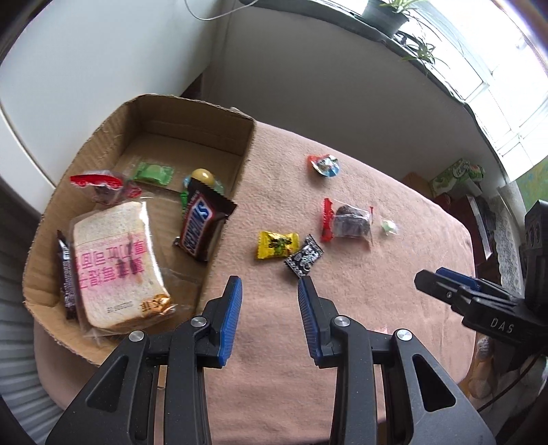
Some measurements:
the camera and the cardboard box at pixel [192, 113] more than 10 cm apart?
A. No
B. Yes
B.
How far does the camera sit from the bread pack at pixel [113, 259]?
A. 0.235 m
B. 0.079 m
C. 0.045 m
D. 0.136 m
D.
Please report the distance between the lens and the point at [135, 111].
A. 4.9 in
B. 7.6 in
B.
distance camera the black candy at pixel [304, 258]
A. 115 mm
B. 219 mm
B.
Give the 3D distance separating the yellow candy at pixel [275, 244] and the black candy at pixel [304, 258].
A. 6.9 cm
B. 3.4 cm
B.
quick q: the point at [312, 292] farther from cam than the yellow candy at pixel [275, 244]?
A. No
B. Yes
A.
